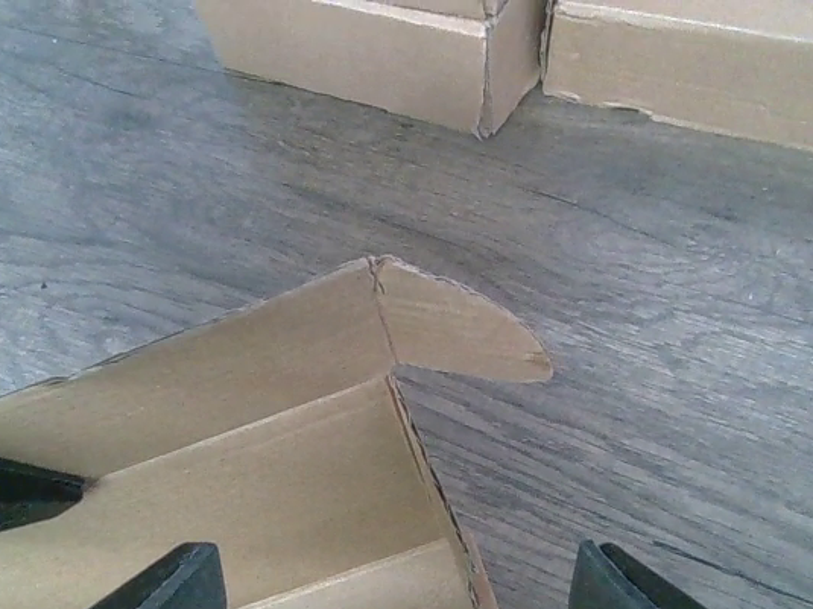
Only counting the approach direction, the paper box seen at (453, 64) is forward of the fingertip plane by 24 cm.
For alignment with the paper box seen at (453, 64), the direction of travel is right.
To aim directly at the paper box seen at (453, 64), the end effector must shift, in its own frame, up.
